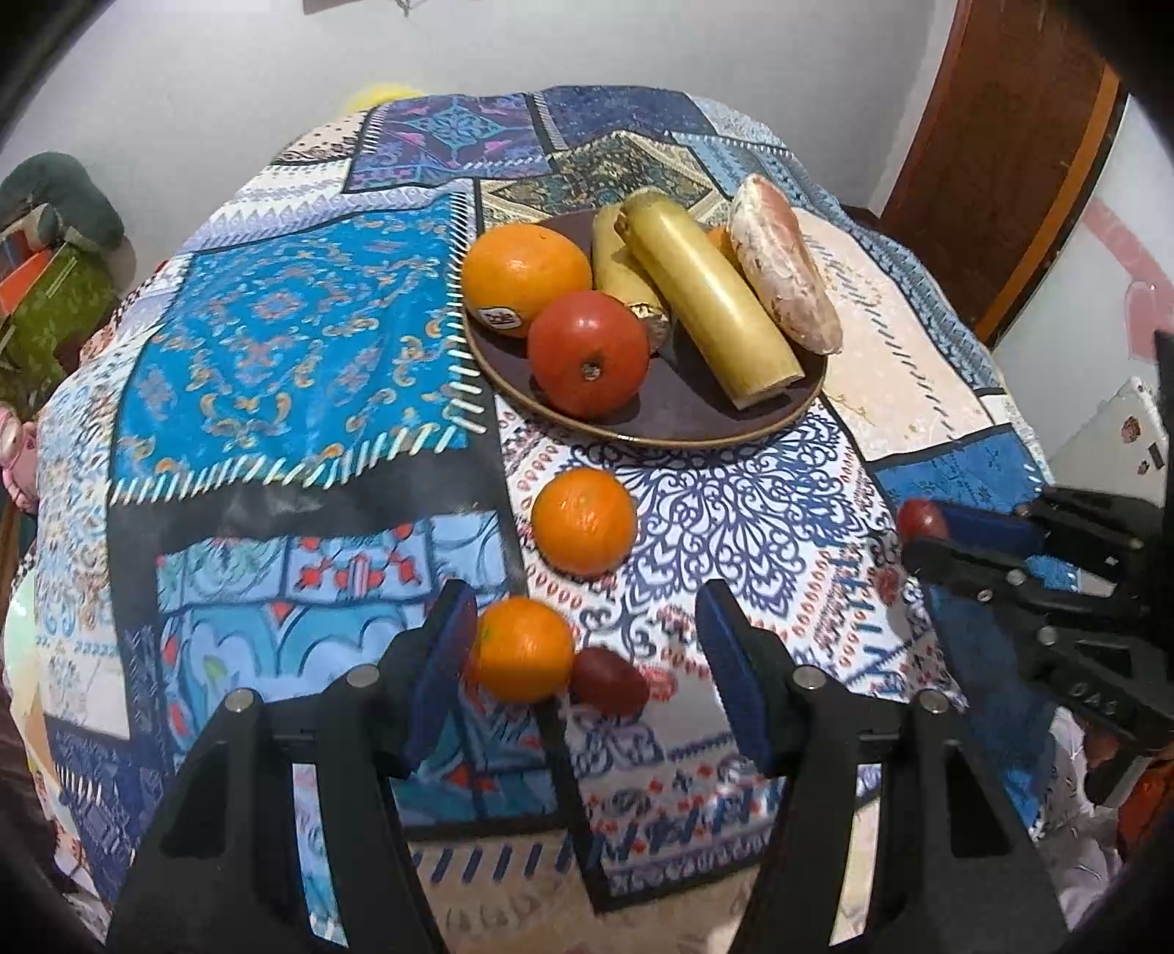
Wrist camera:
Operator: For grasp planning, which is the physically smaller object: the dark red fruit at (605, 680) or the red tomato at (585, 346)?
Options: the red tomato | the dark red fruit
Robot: the dark red fruit
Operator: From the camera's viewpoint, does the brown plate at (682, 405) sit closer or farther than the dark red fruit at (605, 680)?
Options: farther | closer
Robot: farther
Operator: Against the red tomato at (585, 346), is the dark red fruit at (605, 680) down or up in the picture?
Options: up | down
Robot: down
